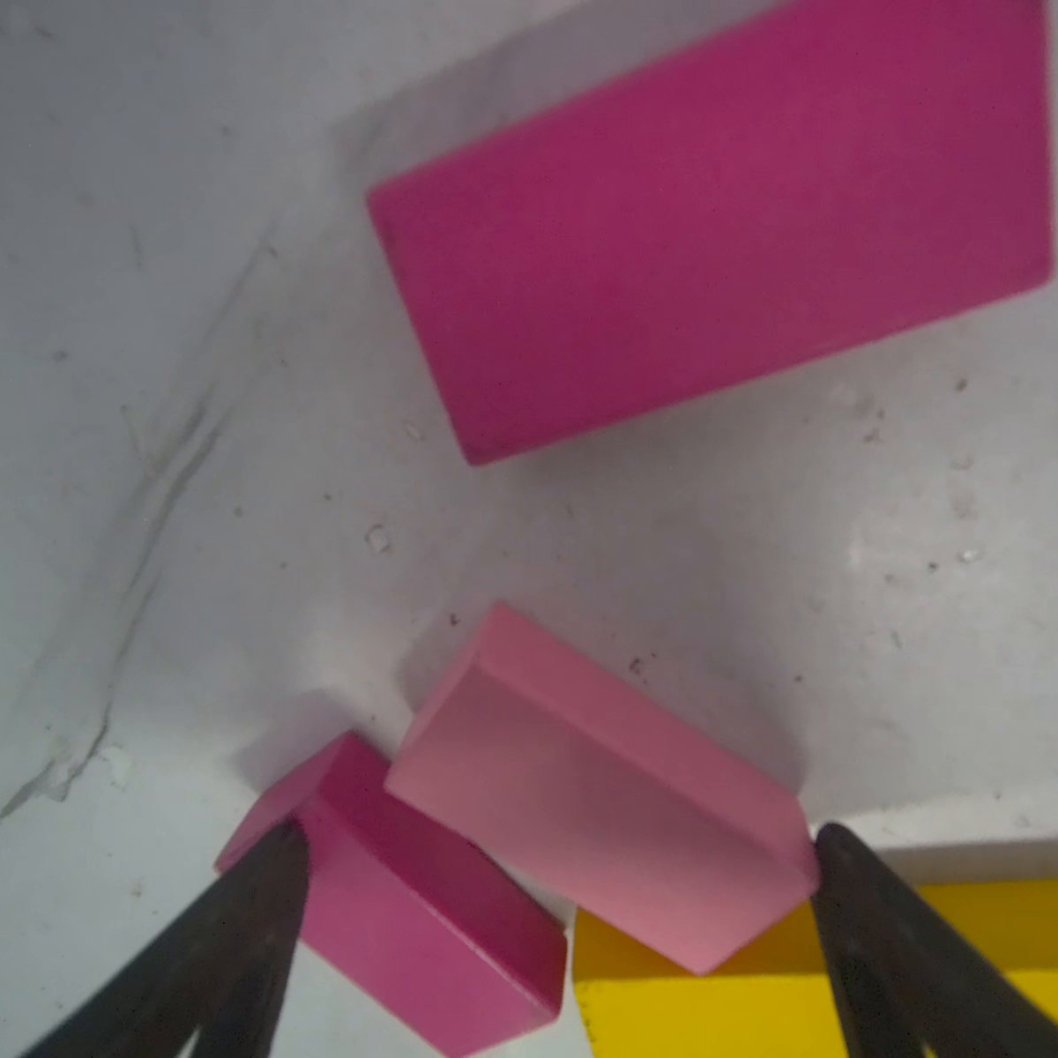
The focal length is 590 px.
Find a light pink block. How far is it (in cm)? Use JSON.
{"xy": [593, 805], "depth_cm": 8.8}
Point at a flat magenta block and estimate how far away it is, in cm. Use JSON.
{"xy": [712, 219], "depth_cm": 5.6}
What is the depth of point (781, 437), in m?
0.078
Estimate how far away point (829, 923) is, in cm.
9.2
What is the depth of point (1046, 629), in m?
0.084
